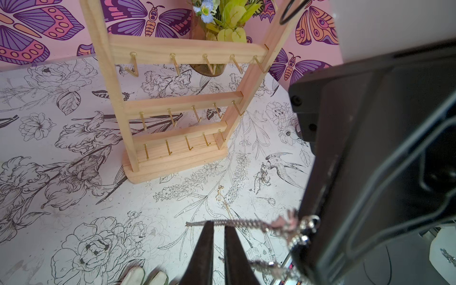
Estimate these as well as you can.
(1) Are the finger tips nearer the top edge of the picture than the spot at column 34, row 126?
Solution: No
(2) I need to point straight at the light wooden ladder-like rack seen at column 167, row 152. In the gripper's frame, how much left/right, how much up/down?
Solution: Left 107 millimeters and down 78 millimeters
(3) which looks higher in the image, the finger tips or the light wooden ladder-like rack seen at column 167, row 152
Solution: The light wooden ladder-like rack seen at column 167, row 152
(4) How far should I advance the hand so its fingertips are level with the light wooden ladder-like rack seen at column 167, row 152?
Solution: Around 213 millimeters
